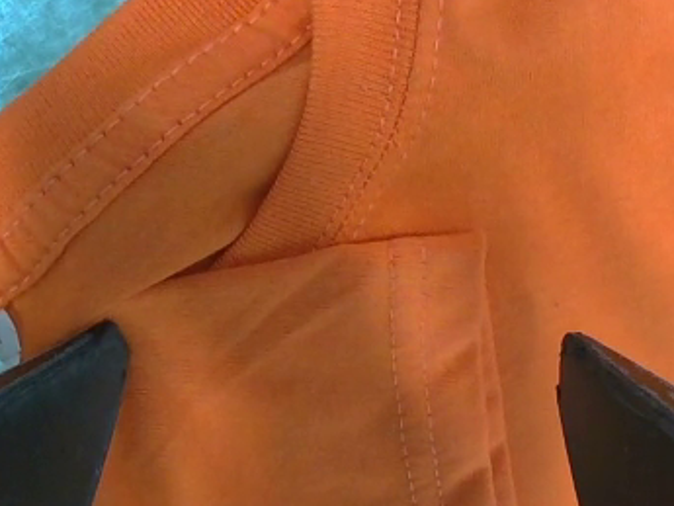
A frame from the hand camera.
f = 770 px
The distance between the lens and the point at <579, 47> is 14.5 cm.
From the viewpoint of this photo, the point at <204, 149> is 13.5 cm away.
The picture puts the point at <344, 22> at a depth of 13.4 cm.
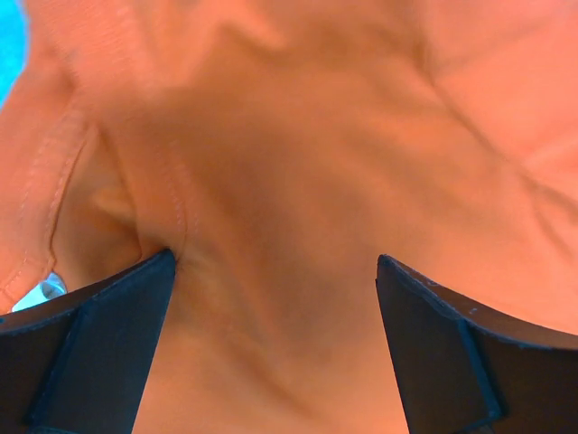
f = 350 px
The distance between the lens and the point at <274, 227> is 16.0 cm.
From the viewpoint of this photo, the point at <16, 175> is 12.8 cm away.
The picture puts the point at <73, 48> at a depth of 12.0 cm.
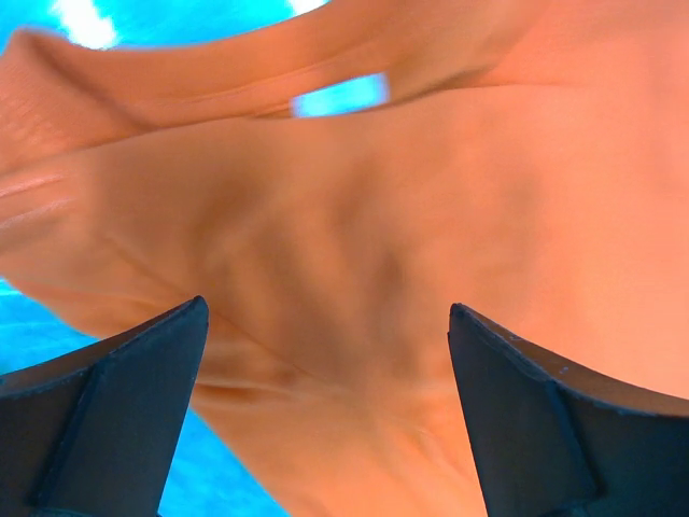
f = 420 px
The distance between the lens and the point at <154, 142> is 15.1 cm.
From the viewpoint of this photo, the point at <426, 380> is 23.2 cm away.
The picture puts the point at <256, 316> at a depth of 19.2 cm.
